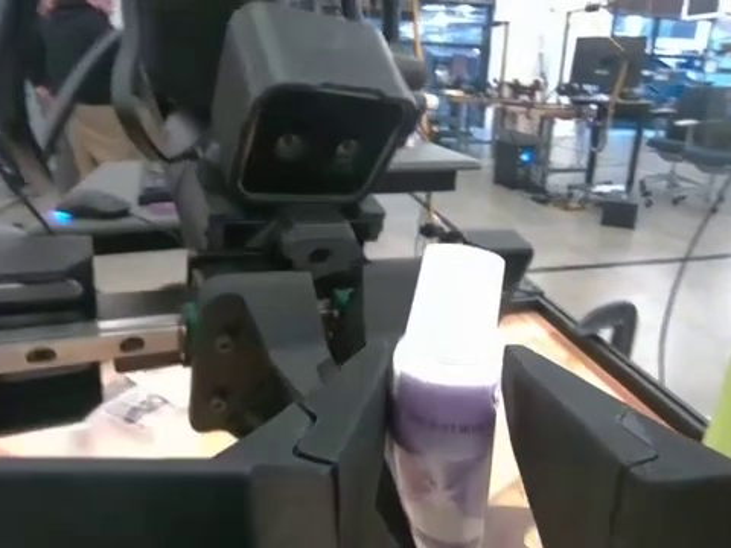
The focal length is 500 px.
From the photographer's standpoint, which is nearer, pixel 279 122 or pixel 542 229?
pixel 279 122

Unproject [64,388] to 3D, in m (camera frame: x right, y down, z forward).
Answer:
(-0.087, 0.034, 0.151)

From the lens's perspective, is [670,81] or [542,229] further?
[670,81]

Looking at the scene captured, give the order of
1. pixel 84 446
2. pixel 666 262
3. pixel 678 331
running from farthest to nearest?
pixel 666 262 > pixel 678 331 > pixel 84 446

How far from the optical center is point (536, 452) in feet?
0.274

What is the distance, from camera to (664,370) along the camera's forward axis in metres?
2.024

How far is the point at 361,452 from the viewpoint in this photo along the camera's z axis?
0.249ft

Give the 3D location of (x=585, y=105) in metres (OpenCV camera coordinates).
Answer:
(2.014, -1.538, 4.338)

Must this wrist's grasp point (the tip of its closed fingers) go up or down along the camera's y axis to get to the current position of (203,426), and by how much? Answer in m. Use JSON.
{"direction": "down", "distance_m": 0.026}

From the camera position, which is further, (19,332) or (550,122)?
(550,122)

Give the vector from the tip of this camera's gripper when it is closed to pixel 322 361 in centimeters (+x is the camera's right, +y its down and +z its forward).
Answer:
(-3.2, 0.4, 2.5)

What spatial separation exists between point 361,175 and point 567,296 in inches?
111.05

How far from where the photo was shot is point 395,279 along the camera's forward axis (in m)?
0.152

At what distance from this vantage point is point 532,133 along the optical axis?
4.907 metres

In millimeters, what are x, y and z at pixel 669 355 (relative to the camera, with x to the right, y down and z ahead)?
(1394, 374, 2134)

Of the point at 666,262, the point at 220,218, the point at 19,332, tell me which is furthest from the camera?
the point at 666,262

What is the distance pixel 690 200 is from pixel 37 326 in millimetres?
5585

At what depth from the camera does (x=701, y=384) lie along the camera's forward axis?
1932 millimetres

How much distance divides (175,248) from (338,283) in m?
0.767

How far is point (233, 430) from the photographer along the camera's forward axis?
0.156m

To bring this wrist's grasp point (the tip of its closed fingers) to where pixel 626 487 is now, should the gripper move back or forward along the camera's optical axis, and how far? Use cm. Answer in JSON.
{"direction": "back", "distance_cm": 5.3}

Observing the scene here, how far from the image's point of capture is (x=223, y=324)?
0.438ft

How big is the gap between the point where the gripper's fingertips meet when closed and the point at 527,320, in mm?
577

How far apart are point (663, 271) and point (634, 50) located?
2162 mm

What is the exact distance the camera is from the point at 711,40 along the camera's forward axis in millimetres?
4602

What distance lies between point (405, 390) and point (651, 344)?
2526mm

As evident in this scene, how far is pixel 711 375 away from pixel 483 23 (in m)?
4.512
